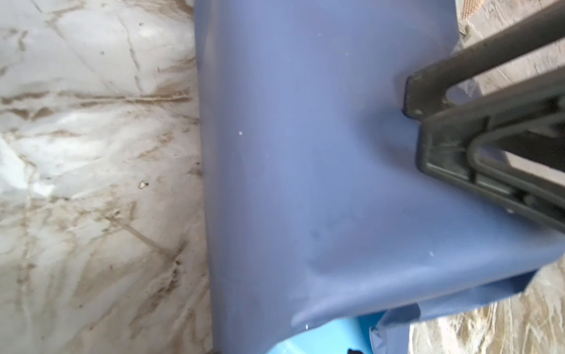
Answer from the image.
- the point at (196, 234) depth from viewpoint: 14.2 centimetres.
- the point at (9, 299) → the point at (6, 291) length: 0.3 centimetres.
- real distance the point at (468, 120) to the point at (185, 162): 12.4 centimetres.
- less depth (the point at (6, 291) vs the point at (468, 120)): The point at (468, 120).
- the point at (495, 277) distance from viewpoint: 9.5 centimetres.
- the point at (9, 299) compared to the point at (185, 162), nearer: The point at (9, 299).
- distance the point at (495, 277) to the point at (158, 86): 17.1 centimetres.
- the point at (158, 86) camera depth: 16.3 centimetres.
